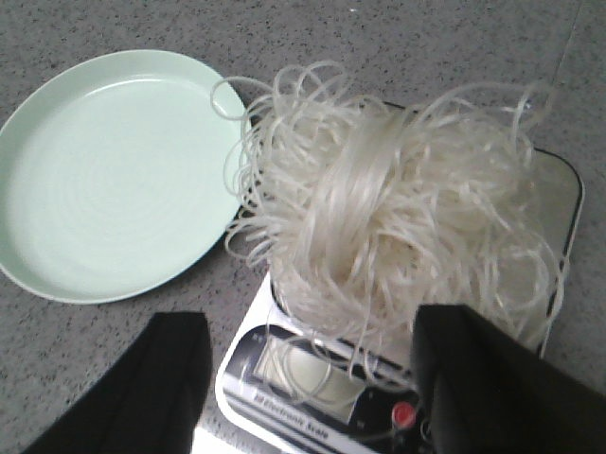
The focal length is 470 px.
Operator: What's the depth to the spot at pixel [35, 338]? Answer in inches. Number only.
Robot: 11.2
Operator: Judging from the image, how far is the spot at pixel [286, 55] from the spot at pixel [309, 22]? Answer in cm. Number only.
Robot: 3.6
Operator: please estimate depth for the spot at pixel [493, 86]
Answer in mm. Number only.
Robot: 327
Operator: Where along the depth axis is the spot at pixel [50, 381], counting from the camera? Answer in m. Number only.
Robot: 0.274
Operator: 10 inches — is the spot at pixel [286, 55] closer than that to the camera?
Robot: no
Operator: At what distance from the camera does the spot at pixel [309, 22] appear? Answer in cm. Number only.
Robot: 36.6
